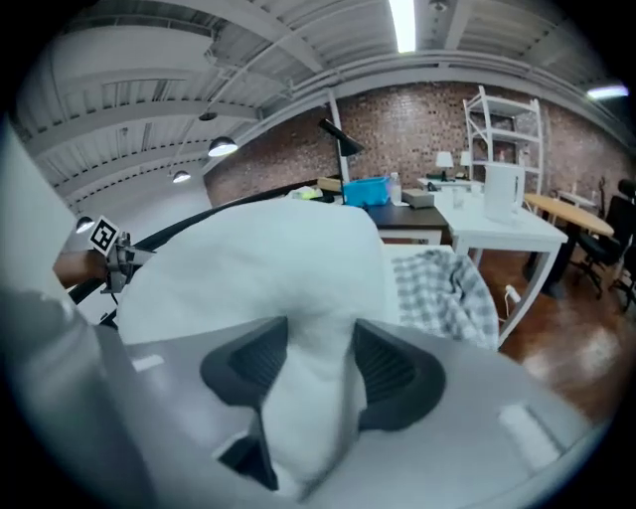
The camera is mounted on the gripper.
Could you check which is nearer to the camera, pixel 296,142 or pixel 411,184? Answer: pixel 411,184
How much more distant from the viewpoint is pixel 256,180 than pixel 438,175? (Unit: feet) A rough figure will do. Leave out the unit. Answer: 7
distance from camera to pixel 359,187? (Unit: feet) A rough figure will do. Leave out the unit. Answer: 3
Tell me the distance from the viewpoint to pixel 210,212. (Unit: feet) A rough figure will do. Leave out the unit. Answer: 3
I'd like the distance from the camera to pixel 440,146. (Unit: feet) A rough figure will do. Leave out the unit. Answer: 6
